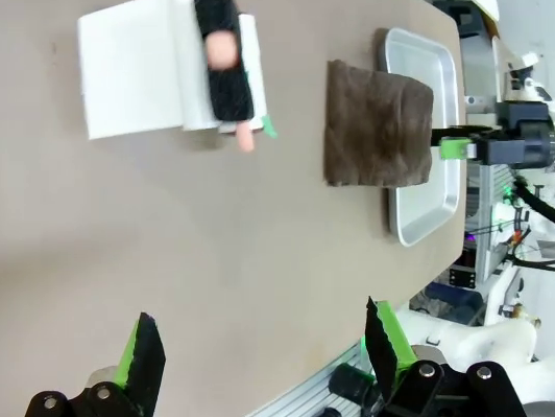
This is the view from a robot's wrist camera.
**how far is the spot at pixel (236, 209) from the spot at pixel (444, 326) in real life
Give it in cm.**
about 69.5 cm

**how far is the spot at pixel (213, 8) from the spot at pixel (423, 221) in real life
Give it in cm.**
about 62.9 cm

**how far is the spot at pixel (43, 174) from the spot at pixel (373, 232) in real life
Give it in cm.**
about 47.5 cm

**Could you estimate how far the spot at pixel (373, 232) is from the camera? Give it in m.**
about 0.583 m

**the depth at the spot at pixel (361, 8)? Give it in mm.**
about 517 mm

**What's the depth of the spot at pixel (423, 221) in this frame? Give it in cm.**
about 70.1 cm

